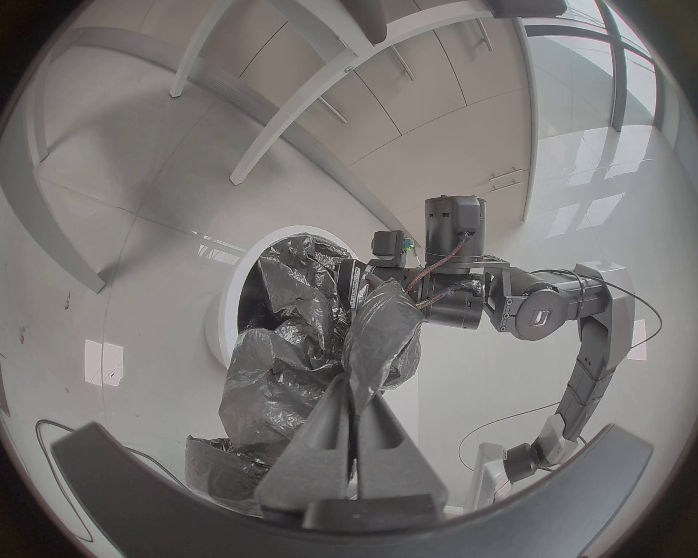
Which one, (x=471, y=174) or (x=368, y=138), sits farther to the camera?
(x=471, y=174)

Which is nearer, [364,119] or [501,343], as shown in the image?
[364,119]

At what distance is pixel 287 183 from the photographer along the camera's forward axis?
0.53 m

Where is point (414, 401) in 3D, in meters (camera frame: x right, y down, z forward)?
(0.358, 0.669, 0.887)

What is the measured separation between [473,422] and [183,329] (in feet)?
3.99

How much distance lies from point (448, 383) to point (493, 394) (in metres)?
0.25

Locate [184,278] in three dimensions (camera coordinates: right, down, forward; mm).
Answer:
(-303, -2, 279)

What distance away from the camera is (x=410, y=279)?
18.4 cm

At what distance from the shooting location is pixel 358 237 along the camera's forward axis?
795 mm

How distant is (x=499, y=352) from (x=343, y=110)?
1.20m

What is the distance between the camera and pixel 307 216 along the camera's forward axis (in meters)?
0.57

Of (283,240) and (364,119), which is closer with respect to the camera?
(283,240)

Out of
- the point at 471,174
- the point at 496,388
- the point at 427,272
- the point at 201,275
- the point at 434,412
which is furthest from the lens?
the point at 434,412

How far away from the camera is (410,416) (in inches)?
32.20

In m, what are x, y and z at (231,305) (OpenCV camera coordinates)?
(-0.095, 0.021, 0.137)

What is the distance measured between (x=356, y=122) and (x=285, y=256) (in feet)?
1.75

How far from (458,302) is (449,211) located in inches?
3.20

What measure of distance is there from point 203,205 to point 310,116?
392 millimetres

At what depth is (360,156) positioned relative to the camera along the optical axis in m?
0.58

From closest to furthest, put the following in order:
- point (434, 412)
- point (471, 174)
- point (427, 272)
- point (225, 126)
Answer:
1. point (427, 272)
2. point (225, 126)
3. point (471, 174)
4. point (434, 412)

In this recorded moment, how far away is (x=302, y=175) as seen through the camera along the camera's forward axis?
1.943 feet

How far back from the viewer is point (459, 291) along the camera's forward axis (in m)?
0.16

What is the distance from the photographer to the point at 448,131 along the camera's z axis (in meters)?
0.45
